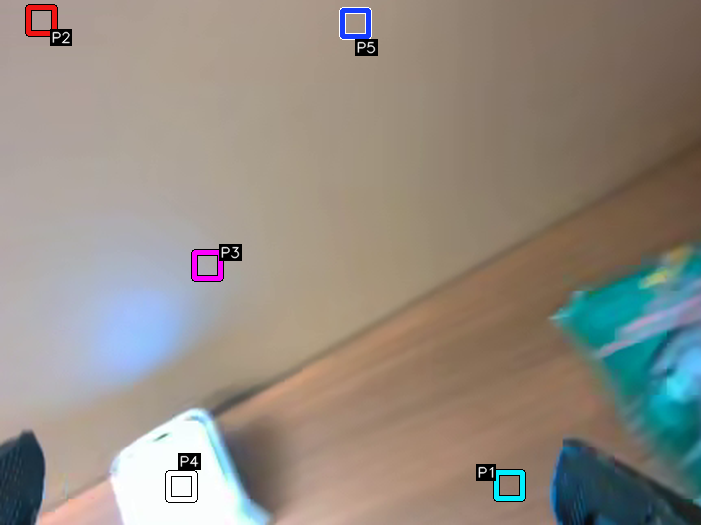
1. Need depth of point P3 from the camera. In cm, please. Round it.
46 cm
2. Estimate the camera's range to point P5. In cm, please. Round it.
37 cm
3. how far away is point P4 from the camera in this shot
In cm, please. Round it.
50 cm
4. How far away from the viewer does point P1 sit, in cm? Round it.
46 cm
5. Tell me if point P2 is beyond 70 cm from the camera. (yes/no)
No
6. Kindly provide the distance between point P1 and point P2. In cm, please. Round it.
49 cm
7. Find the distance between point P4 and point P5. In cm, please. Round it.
44 cm
